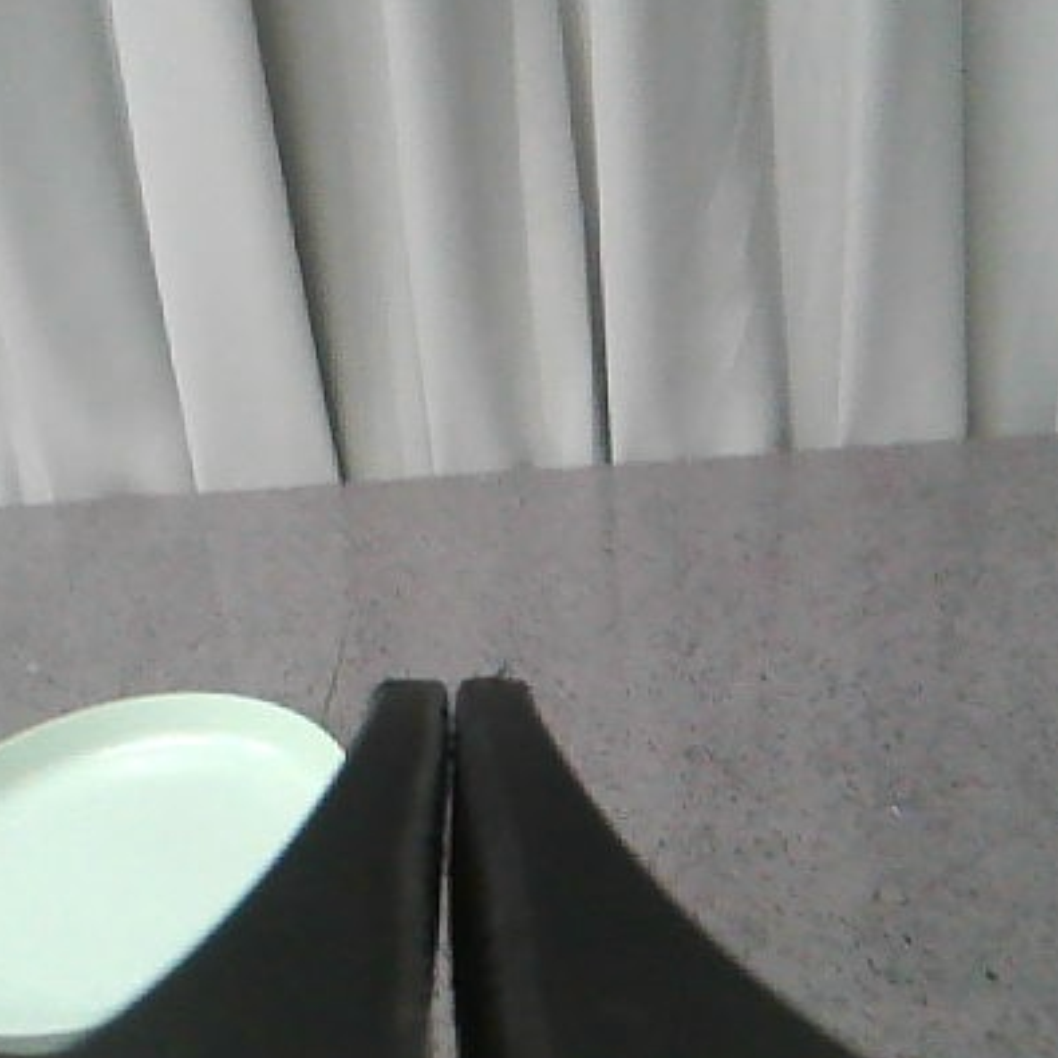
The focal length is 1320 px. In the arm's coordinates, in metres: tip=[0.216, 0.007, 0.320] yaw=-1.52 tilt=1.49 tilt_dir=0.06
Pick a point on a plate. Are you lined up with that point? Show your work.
Plate: at (68, 874)
Spot straight below the gripper: below the picture
Offset right in the picture ≈ -0.165 m
Offset up in the picture ≈ 0.278 m
Picture right, in the arm's axes = (cos(yaw), sin(yaw)) = (cos(-1.52), sin(-1.52)) = (0.051, -0.999)
Picture up, in the arm's axes = (-sin(yaw), cos(yaw)) = (0.999, 0.051)
Move = offset right * picture right + offset up * picture up = -0.165 * (0.051, -0.999) + 0.278 * (0.999, 0.051) = (0.269, 0.179) m
Goal = tip + move = (0.216, 0.007) + (0.269, 0.179) = (0.485, 0.186) m
Length of the move = sqrt(0.269^2 + 0.179^2) = 0.323 m
Lined up (within 0.02 m)? 0.323 >= 0.02, so no
